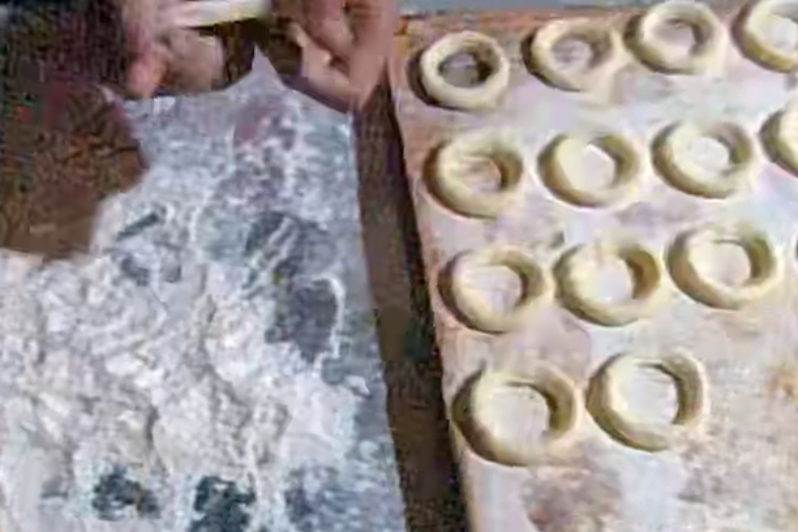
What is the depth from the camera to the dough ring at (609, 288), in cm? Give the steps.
Opposite edges: (554, 283), (664, 283)
Real span across the line of sight ≈ 6.7 cm
Span in the image = 664 − 554 = 110 px
Focal length ≈ 1020 px
Distance = focal length × real span / span in the image = 1020 × 6.7 / 110 = 62.1 cm
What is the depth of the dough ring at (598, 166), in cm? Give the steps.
Opposite edges: (538, 169), (643, 169)
Real span across the line of sight ≈ 6.8 cm
Span in the image = 643 − 538 = 105 px
Distance = focal length × real span / span in the image = 1020 × 6.8 / 105 = 66.1 cm
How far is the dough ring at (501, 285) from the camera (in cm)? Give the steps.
Opposite edges: (438, 290), (550, 290)
Real span across the line of sight ≈ 6.8 cm
Span in the image = 550 − 438 = 112 px
Distance = focal length × real span / span in the image = 1020 × 6.8 / 112 = 61.9 cm
